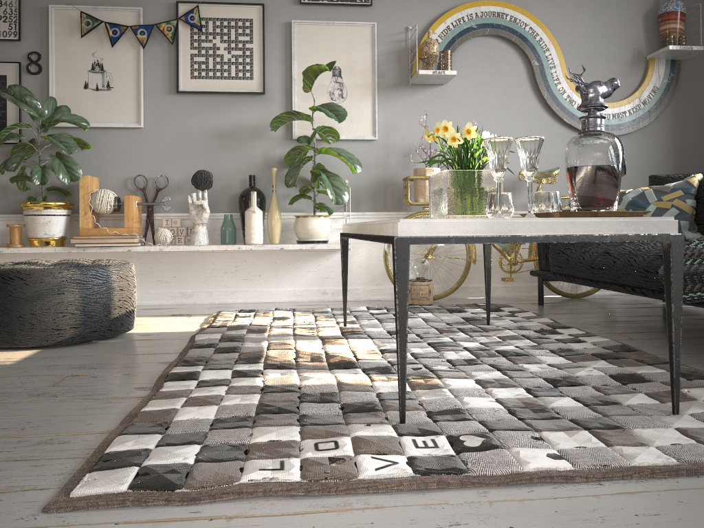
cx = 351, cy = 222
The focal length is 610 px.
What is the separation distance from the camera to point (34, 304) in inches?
97.1

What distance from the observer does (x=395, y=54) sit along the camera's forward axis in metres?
4.20

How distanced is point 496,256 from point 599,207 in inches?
106

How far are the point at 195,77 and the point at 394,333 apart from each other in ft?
7.62

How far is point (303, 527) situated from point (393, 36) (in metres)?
3.69

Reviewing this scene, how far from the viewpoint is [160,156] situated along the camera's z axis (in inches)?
158

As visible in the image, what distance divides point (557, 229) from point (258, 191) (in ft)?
8.84

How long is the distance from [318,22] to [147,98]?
4.10ft

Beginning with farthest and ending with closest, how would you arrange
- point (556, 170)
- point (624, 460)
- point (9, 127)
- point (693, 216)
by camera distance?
1. point (556, 170)
2. point (9, 127)
3. point (693, 216)
4. point (624, 460)

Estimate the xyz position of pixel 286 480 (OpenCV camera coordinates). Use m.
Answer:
(-0.12, 0.48, 1.13)

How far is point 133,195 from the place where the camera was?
3.75 meters

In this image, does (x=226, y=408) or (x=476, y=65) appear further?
(x=476, y=65)

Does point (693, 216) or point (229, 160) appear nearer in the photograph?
point (693, 216)

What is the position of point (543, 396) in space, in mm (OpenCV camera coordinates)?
(534, 485, 1695)

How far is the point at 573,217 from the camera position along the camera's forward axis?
1.64 metres

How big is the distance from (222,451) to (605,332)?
2089 mm

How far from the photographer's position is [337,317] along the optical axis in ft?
10.5

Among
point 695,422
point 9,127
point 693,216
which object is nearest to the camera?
point 695,422

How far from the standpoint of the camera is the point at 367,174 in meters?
4.17

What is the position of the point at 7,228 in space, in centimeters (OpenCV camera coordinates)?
(-222, 4, 392)

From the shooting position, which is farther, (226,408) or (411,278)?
(411,278)

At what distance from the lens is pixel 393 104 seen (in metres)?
4.20

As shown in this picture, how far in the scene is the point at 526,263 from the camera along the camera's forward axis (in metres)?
4.28
